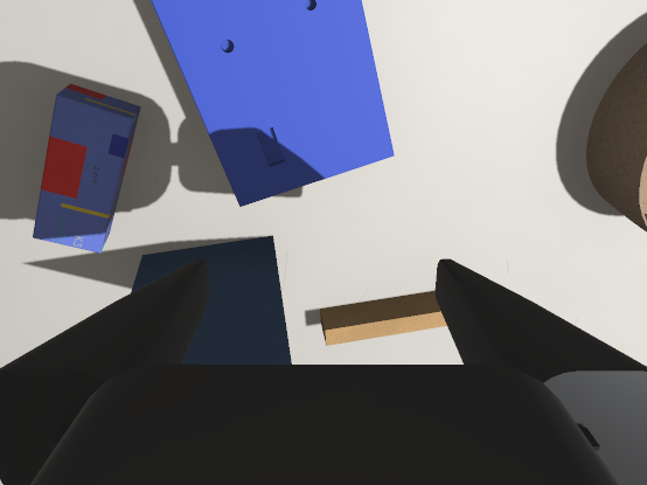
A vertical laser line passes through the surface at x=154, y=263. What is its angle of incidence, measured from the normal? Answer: 90 degrees.
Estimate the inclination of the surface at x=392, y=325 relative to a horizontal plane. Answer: 2 degrees.
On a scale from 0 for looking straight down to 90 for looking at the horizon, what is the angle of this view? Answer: 34 degrees.
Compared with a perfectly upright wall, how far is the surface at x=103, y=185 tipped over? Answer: 90 degrees.
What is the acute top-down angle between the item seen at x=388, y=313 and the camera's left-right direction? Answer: 3 degrees.
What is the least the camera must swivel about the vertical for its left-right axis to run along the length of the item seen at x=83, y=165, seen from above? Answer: 67 degrees.
